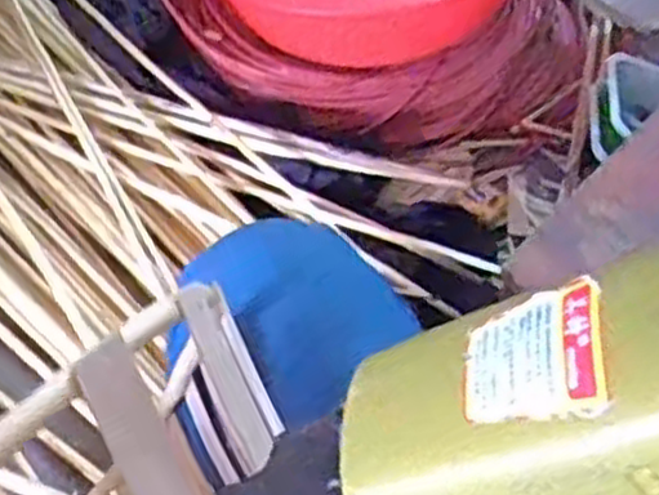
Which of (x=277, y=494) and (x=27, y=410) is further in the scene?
(x=27, y=410)

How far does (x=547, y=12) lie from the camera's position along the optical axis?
46.44 inches

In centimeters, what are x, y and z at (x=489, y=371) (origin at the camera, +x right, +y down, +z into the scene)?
(3.1, 2.4, 18.3)

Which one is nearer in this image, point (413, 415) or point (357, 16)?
point (413, 415)

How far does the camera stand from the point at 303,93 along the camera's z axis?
1.09 metres

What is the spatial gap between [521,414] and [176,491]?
0.15 meters

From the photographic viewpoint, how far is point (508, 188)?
3.602ft

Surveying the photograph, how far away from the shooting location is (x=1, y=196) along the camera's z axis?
970mm

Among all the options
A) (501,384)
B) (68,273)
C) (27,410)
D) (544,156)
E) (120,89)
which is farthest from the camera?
(544,156)

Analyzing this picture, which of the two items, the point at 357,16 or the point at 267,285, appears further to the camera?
the point at 357,16

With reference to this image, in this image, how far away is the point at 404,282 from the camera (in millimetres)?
910

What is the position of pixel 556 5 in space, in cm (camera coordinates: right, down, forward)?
(29.2, -31.2, 119.8)

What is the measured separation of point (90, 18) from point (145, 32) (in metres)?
0.08

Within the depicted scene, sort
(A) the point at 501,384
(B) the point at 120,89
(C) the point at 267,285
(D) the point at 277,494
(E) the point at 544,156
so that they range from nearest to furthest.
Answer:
1. (A) the point at 501,384
2. (D) the point at 277,494
3. (C) the point at 267,285
4. (B) the point at 120,89
5. (E) the point at 544,156

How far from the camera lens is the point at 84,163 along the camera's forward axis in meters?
1.01

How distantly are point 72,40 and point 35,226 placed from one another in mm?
248

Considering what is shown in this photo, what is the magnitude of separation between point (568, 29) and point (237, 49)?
0.45 m

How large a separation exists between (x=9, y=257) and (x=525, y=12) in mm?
673

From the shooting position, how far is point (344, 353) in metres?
0.51

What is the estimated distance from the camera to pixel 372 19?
41.64 inches

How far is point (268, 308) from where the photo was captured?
0.51m

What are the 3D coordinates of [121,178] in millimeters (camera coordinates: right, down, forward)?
(-221, -73, 989)

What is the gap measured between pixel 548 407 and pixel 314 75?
0.95 m
